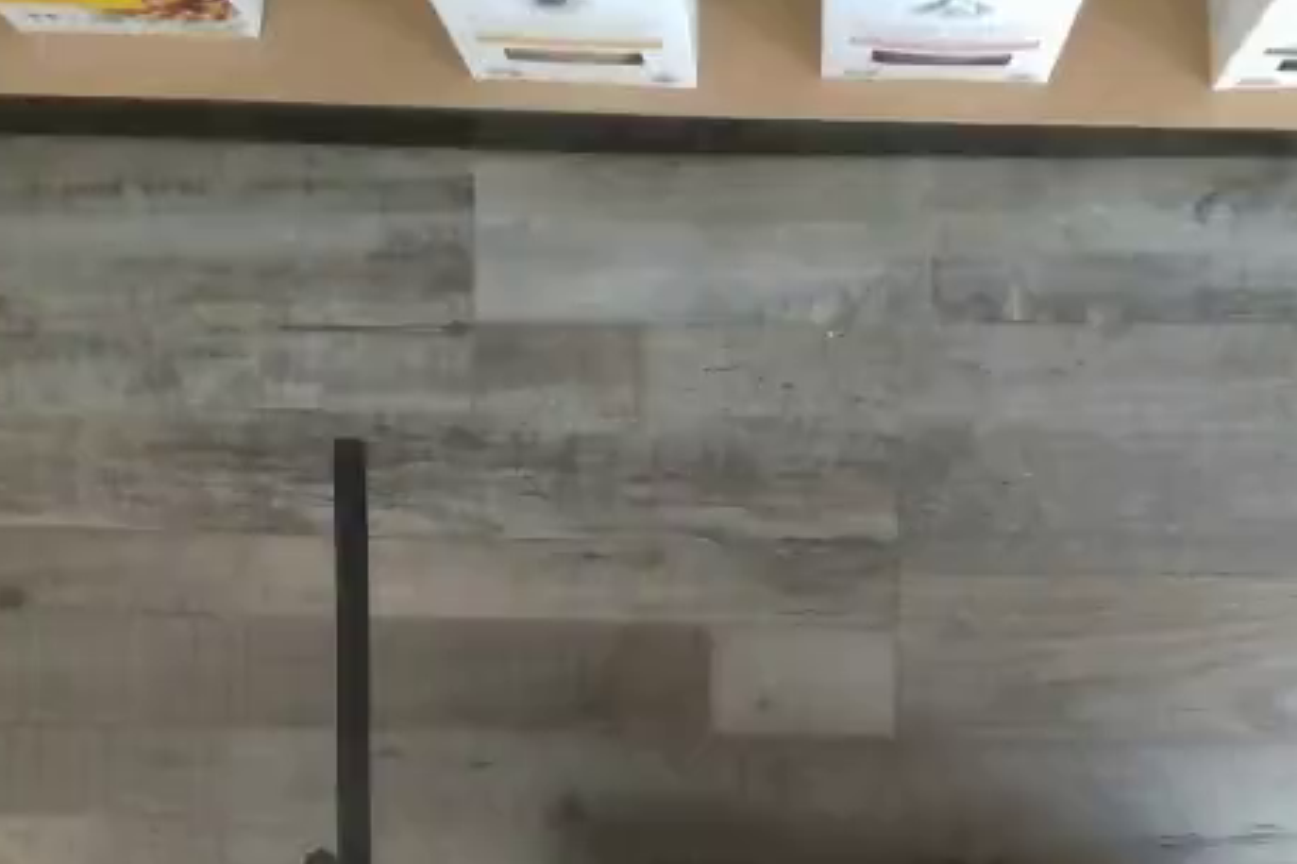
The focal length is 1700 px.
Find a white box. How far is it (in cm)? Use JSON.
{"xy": [519, 24], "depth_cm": 83.0}
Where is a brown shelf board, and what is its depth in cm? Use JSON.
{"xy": [355, 38], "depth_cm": 91.8}
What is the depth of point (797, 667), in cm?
98.5
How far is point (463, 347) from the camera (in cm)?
99.1
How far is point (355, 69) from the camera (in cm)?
91.8
